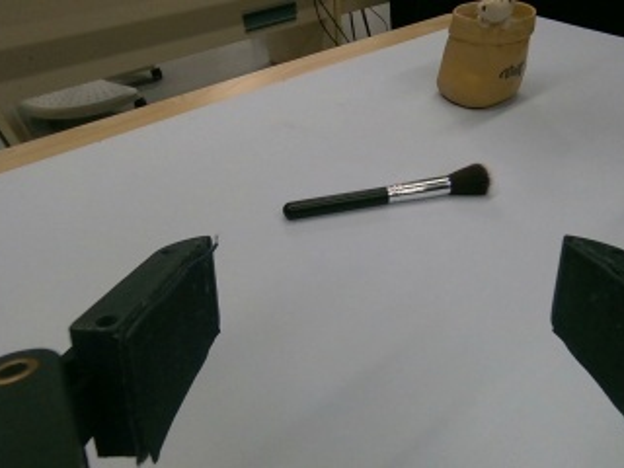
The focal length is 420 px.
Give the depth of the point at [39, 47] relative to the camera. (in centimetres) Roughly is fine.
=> 122
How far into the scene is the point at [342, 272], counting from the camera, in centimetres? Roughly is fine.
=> 26
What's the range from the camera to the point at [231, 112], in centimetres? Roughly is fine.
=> 43
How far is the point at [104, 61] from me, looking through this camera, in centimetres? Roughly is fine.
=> 132
